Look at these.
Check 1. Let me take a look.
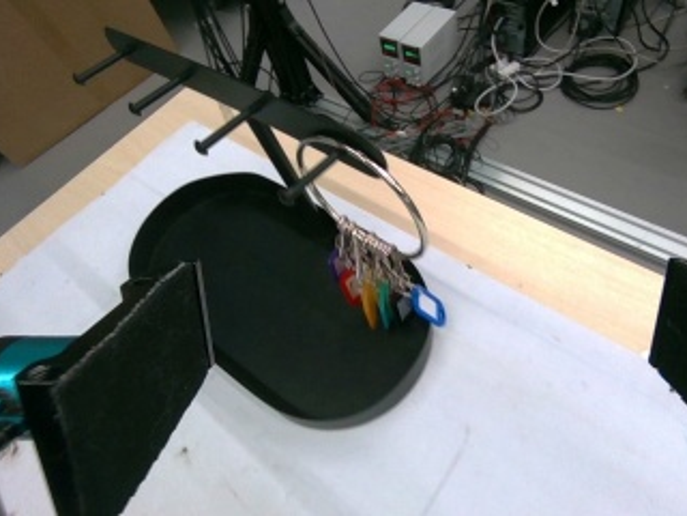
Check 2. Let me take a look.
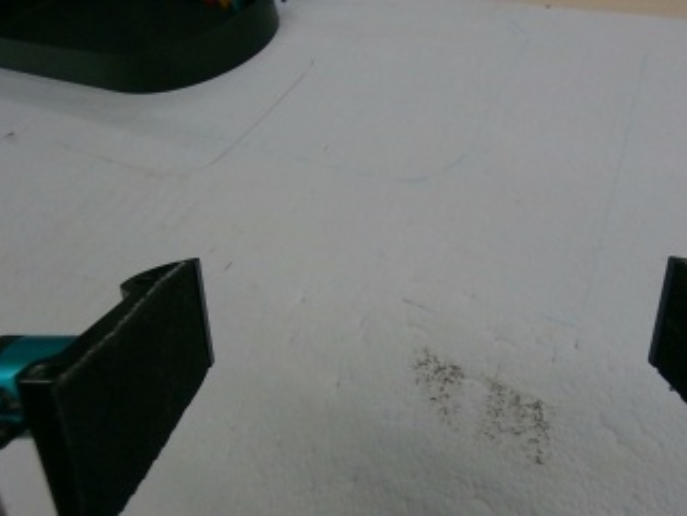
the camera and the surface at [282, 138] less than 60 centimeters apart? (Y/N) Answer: Y
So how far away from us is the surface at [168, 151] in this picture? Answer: 28.6 centimeters
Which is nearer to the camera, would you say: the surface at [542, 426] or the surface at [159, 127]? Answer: the surface at [542, 426]
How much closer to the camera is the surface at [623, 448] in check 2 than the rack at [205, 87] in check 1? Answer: 15.3 centimeters
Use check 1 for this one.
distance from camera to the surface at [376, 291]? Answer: 32.6 centimeters
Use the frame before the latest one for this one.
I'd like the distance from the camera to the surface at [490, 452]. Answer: 30.5 centimeters
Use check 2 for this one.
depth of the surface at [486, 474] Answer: 14.4 centimeters
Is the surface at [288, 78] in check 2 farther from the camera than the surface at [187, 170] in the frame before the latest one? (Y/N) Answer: N
